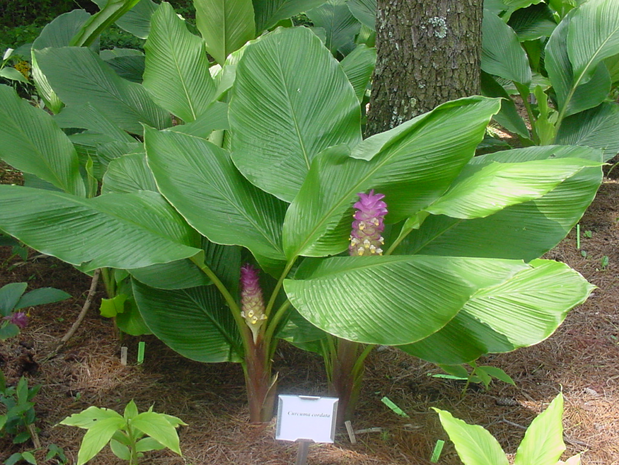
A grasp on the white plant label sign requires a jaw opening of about 9 centimeters.
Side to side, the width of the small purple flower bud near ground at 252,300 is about 4 centimeters.
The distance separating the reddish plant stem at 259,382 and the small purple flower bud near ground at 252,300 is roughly 18 centimeters.
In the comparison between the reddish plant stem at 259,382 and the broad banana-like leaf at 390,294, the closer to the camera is the broad banana-like leaf.
